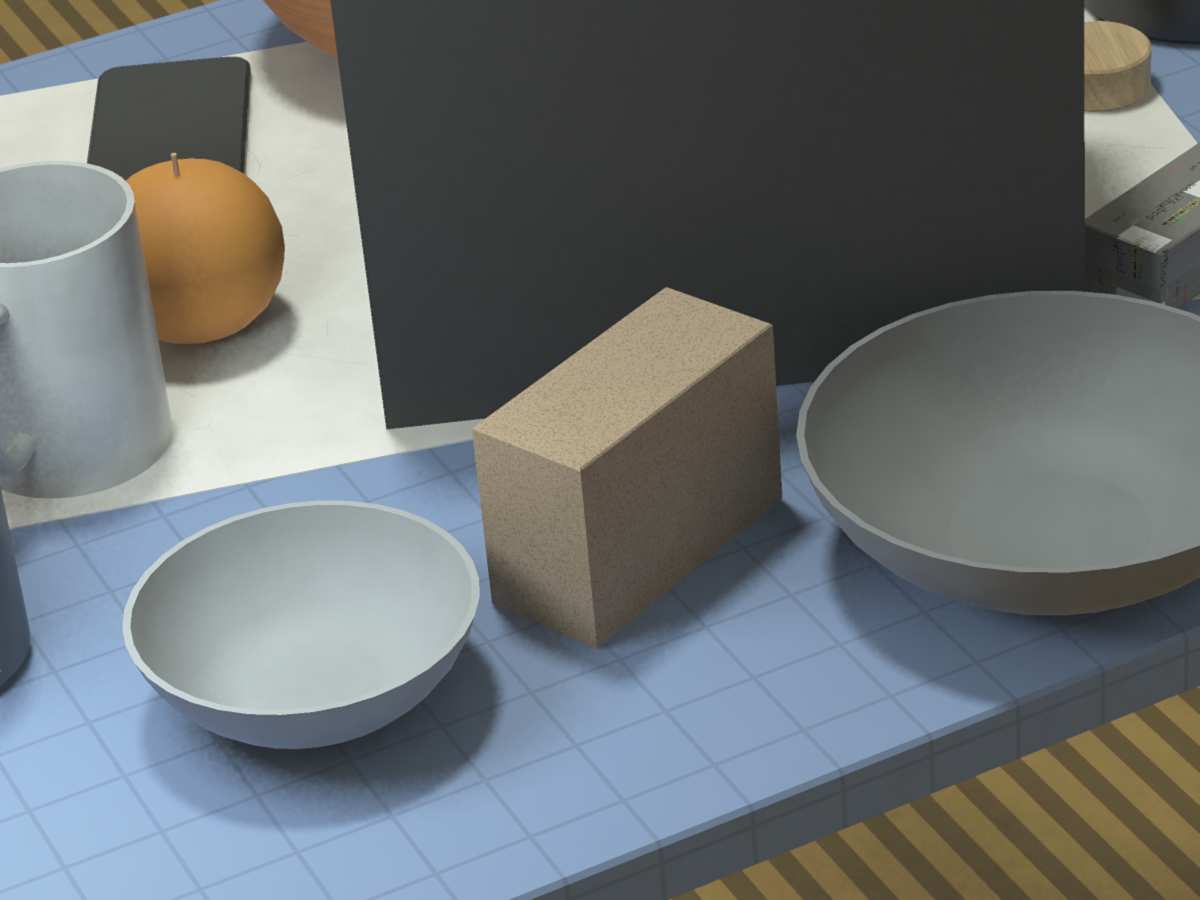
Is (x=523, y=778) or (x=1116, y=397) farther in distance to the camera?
(x=1116, y=397)

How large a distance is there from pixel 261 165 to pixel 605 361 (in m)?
0.38

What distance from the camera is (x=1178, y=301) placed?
1.58 metres

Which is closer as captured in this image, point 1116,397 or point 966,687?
point 966,687

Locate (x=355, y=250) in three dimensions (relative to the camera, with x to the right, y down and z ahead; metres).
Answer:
(-0.112, -0.092, 1.675)

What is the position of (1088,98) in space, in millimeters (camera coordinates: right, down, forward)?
(231, -166, 1725)

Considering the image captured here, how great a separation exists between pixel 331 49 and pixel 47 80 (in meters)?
0.16

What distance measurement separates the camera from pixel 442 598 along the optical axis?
1407 millimetres

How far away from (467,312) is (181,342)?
0.500 ft

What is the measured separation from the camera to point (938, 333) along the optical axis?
1.50 meters

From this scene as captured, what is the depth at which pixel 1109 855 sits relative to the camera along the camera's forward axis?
2631mm

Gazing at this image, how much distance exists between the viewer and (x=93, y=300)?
148.1 centimetres

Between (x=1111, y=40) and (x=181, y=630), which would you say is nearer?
(x=181, y=630)

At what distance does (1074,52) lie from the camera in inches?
58.18

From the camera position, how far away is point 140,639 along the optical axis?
1381mm

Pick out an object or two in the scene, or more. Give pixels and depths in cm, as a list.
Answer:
- bowl (303, 621): 143.0 cm

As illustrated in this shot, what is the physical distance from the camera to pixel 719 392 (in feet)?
4.67

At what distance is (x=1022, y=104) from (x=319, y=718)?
0.40 meters
